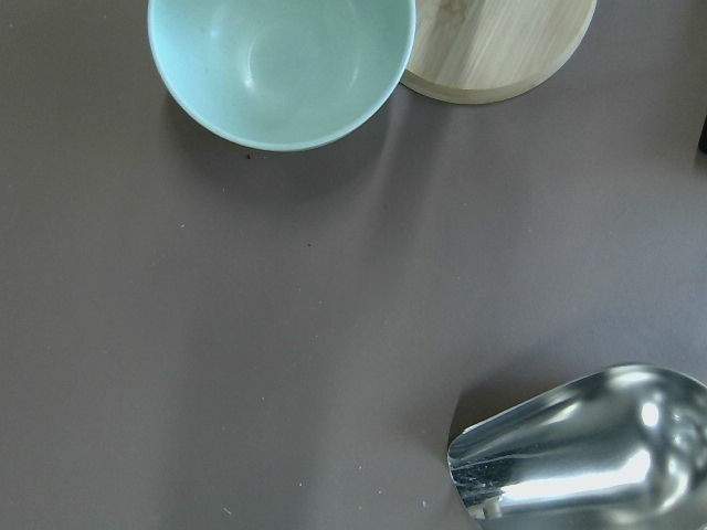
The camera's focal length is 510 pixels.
**Question:** What's the distance from my viewpoint to the surface at (210, 158), in inches?
**Answer:** 12.3in

**Question:** Depth reading at the surface at (109, 387), in inches?
**Answer:** 12.3in

**Question:** What distance separates the surface at (62, 34) from the surface at (217, 138), in inches?
**Answer:** 4.6in

**Question:** So how far is the surface at (547, 284) from the surface at (370, 356), in inches?
**Answer:** 4.6in

**Question:** Please tell me the depth of the surface at (217, 138) as seen from the camera. In inches, please.
**Answer:** 12.3in

